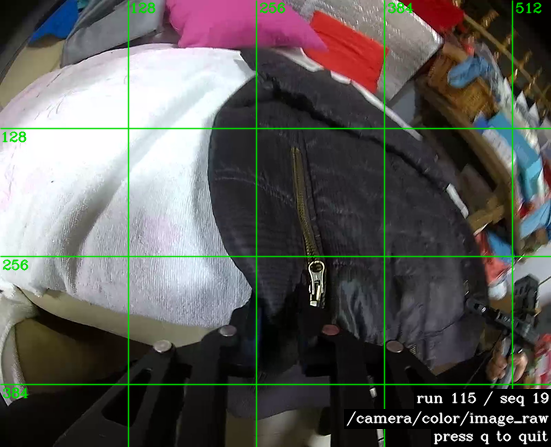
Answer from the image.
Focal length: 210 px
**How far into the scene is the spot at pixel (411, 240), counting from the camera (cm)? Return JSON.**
{"estimate_cm": 22.1}

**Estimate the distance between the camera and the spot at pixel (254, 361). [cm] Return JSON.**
{"estimate_cm": 6.8}

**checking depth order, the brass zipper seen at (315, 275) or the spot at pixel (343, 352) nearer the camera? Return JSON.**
{"estimate": "spot at pixel (343, 352)"}

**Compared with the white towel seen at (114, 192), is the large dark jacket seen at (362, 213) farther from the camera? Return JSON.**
{"estimate": true}

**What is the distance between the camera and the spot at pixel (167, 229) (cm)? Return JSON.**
{"estimate_cm": 12.8}

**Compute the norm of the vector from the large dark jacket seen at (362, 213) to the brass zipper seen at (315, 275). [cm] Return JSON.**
{"estimate_cm": 9.7}

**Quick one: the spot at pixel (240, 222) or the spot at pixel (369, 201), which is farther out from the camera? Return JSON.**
{"estimate": "spot at pixel (369, 201)"}

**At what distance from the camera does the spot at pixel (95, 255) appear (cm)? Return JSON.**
{"estimate_cm": 10.1}

